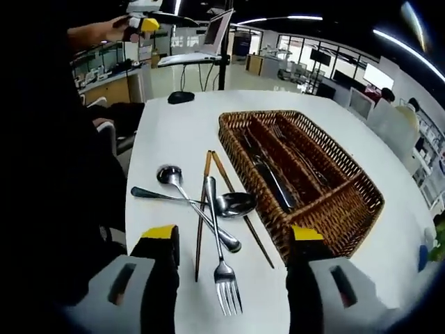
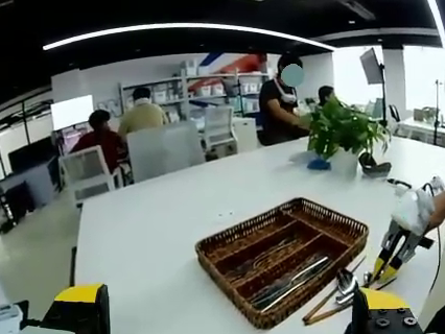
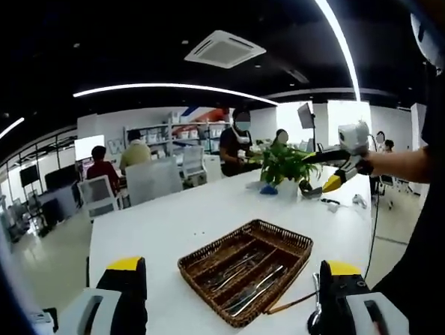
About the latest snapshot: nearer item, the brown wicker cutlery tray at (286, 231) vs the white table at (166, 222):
brown wicker cutlery tray
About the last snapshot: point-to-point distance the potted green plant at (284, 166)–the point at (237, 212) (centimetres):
34.8
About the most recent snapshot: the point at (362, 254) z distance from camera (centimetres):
30.8
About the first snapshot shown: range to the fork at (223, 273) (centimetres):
14.6
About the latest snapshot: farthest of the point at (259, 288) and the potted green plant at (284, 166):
potted green plant at (284, 166)
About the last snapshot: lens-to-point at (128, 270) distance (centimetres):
6.5
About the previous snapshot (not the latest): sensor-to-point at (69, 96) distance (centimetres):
406.1
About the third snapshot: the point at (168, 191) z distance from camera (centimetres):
121.9
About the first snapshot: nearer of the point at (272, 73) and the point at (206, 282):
point at (206, 282)
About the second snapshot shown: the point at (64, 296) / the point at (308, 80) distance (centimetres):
673.9
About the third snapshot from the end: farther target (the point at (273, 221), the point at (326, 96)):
point at (326, 96)
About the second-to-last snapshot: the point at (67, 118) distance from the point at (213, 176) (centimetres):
258.4
